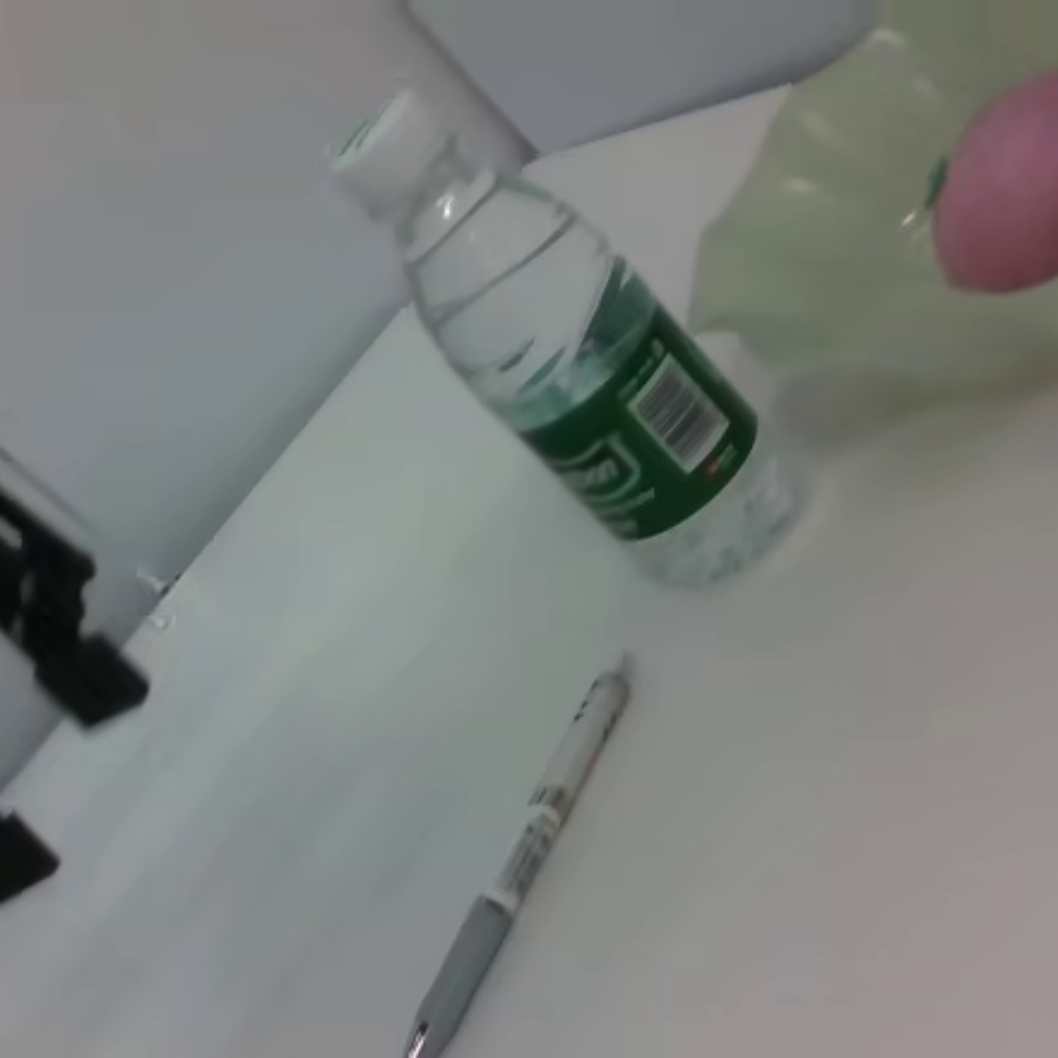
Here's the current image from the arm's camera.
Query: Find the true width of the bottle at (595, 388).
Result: 5.8cm
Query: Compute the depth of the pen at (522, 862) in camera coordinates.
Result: 43.2cm
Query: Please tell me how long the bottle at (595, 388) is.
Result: 17.8cm
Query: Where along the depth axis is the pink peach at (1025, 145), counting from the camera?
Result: 39.5cm
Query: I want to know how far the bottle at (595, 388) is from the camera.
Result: 42.8cm
